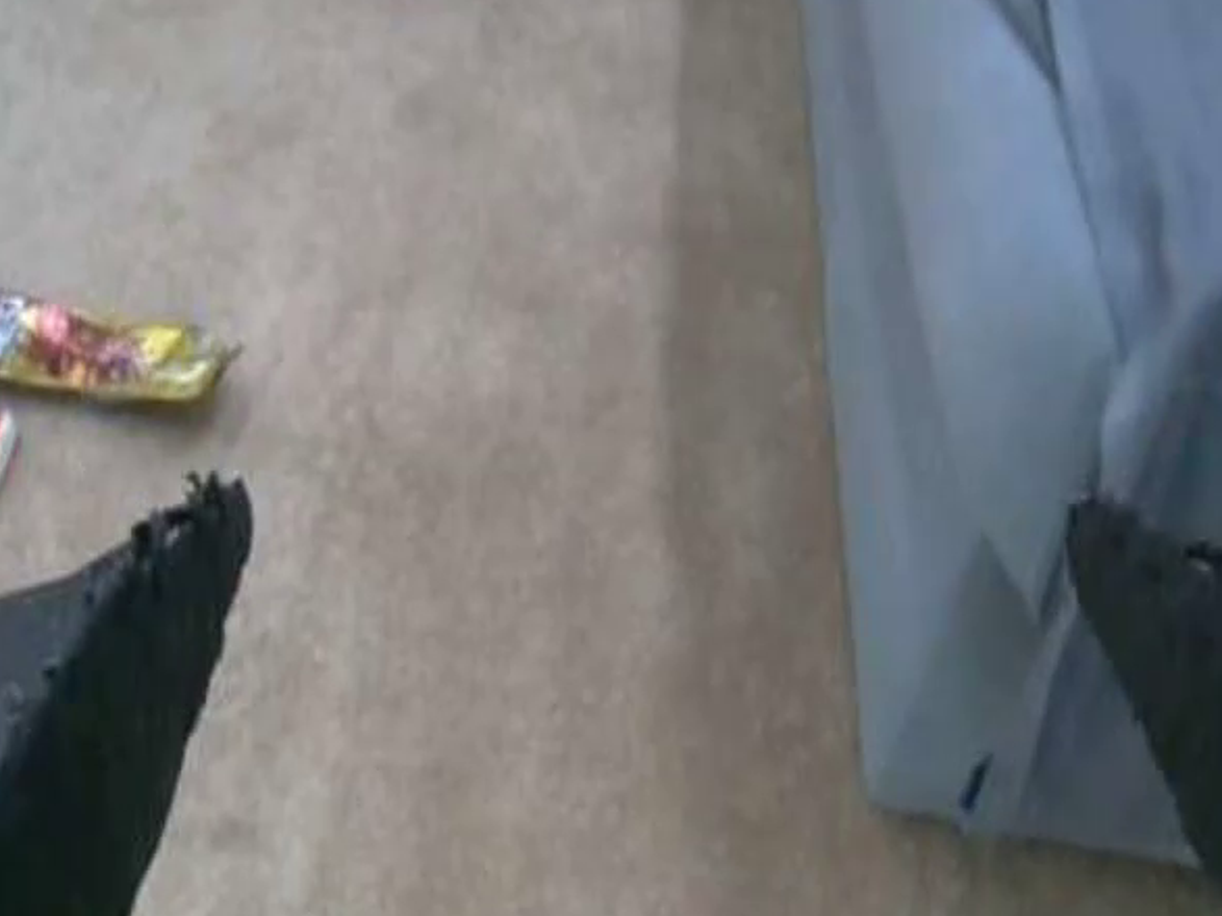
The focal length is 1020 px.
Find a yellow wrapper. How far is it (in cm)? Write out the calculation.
Position in the image: (9, 336)
Edges: (63, 389), (78, 311)
Size in the image = sqrt((78 - 63)**2 + (389 - 311)**2) = 79 px
True size ~ 4.9 cm
Distance = focal length * true size / size in the image = 1020 * 4.9 / 79 = 63.3 cm
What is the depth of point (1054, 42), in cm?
35.0
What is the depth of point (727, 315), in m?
0.736
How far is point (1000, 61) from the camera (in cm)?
37.8
